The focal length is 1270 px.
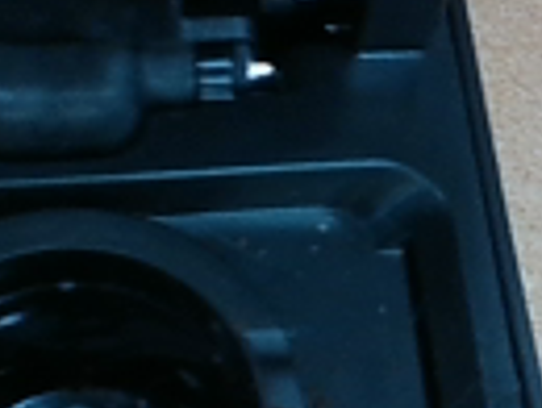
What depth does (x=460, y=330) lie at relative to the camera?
16.4cm

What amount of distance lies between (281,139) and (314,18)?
2.5 centimetres

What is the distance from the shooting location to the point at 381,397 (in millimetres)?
166

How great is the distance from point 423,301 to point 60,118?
5.4 centimetres

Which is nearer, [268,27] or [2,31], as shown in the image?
[2,31]

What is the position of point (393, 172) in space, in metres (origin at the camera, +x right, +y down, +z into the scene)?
(0.017, -0.004, 0.173)

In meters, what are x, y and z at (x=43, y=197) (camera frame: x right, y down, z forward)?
(-0.030, -0.001, 0.169)

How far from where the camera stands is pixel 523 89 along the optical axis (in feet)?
1.66

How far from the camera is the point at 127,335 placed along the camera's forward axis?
18.0 cm

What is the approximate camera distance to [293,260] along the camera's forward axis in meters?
0.17

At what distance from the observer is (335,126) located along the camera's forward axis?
175 millimetres

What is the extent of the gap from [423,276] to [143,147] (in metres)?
0.04

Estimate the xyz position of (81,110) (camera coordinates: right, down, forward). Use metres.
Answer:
(-0.025, -0.012, 0.167)

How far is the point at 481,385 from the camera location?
0.16 metres

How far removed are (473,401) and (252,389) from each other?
0.03 metres

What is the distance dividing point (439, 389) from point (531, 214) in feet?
1.07

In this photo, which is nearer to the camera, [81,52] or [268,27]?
[81,52]

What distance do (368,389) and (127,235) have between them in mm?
37

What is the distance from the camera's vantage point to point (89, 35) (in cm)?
16.5

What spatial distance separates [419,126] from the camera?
6.92 inches
